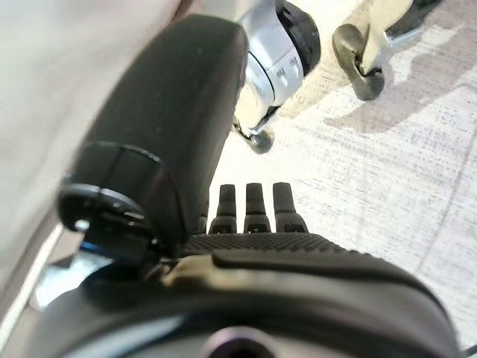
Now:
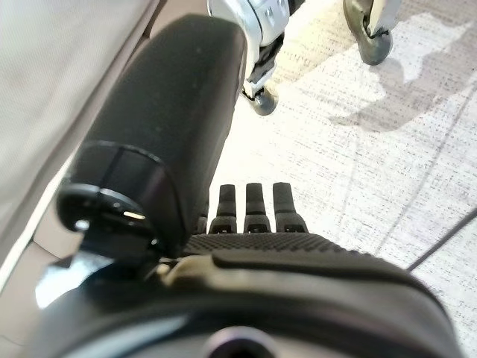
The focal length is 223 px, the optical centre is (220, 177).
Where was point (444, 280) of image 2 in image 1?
[455, 317]
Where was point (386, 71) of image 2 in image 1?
[381, 106]
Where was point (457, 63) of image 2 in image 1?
[452, 96]
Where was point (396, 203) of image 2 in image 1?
[401, 240]
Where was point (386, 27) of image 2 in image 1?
[379, 66]
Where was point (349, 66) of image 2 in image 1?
[344, 103]
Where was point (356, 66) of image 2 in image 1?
[351, 102]
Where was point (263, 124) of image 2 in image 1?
[260, 161]
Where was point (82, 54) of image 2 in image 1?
[75, 121]
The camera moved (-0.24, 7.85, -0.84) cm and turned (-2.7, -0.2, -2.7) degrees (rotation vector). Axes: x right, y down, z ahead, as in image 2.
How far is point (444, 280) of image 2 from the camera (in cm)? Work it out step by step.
Match in image 1: (455, 317)
Lens distortion: too large to triangulate
Estimated depth ≈ 51.3 cm
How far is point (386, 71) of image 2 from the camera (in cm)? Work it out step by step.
Match in image 1: (381, 106)
Lens distortion: small
Without the rotation = (381, 106) rotated by (2.7, 0.2, 2.7) degrees = (388, 102)
Shift in y = 102 - 71 = 31 px
Pixels from centre = 102 - 177 = -75 px
Depth = (focal length * move down - pixels from centre * move ahead) / shift = (223 * 7.85 - (-75) * (-0.84)) / 31 = (1750.55 - 63) / 31 = 1687.55 / 31 = 54.4 cm
